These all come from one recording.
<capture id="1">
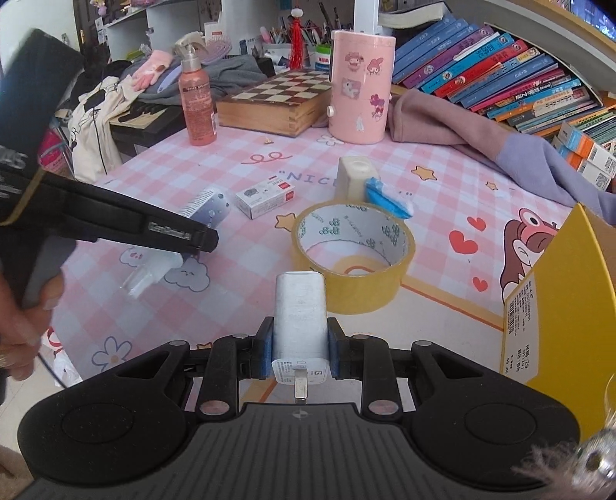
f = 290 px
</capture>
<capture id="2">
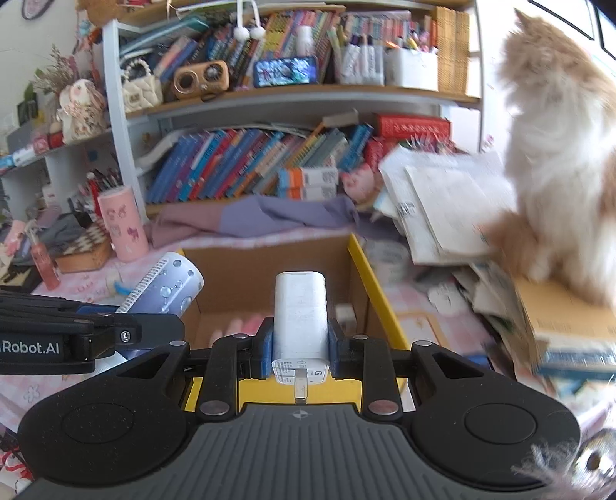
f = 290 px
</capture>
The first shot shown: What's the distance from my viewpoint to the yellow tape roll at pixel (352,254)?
I'd estimate 244mm.

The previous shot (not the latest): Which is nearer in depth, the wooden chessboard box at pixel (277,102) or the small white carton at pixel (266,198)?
The small white carton is the nearer one.

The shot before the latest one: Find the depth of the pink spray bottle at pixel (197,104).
I'd say 334mm.

